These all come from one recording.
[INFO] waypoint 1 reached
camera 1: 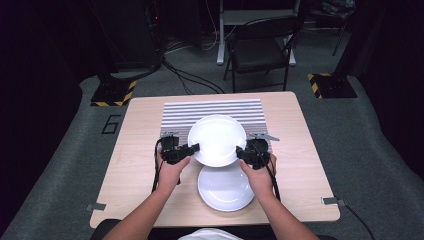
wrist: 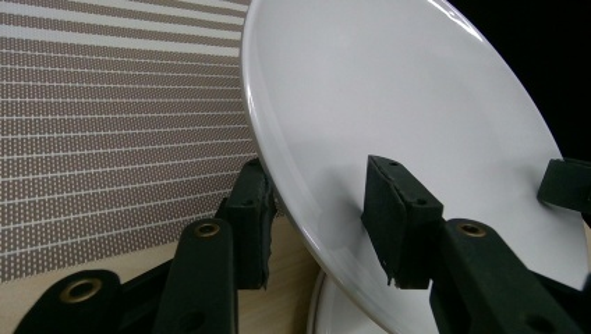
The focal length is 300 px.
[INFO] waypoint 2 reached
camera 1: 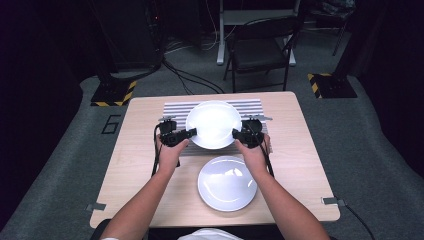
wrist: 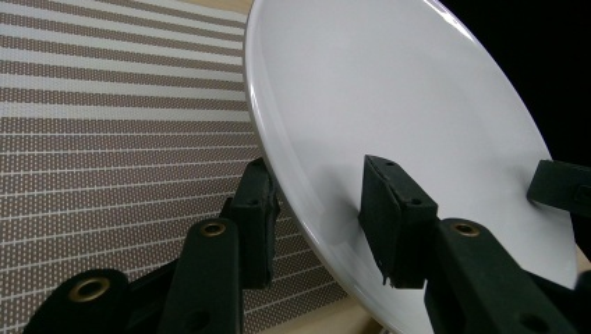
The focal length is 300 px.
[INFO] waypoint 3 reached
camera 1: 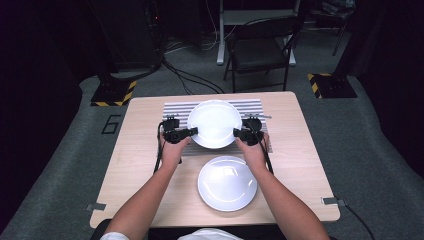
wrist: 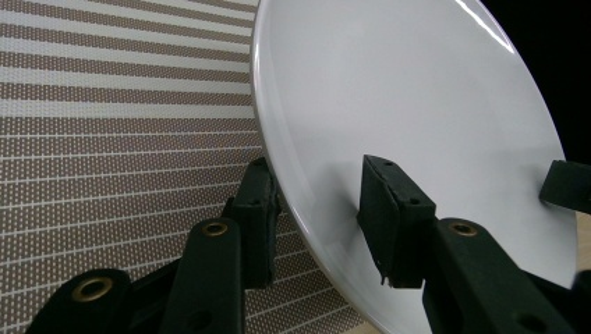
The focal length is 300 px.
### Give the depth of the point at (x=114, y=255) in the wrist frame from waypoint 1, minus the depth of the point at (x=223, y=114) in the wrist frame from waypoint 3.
-6.0 centimeters

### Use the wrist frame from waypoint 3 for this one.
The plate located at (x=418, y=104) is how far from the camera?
15.2 centimeters

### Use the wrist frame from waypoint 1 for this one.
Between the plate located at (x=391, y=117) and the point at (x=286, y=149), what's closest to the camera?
The point at (x=286, y=149)

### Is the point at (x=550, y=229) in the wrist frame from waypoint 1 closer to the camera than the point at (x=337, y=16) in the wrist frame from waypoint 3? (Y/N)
N

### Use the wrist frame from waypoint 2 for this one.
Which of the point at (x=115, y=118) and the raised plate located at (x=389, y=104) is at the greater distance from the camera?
The point at (x=115, y=118)

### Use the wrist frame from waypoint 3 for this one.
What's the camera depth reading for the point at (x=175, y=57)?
21.8 centimeters

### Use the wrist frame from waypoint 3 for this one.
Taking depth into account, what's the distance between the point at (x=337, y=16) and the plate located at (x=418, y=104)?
5.9 centimeters

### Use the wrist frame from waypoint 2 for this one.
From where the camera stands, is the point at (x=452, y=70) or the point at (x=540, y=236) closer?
The point at (x=540, y=236)

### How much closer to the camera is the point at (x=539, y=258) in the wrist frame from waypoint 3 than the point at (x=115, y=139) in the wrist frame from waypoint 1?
3.6 centimeters

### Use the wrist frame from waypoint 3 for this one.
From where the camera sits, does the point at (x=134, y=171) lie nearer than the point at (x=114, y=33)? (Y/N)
Y

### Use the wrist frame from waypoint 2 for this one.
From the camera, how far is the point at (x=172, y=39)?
26.2 centimeters

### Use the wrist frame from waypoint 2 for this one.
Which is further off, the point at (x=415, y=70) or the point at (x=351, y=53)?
The point at (x=415, y=70)

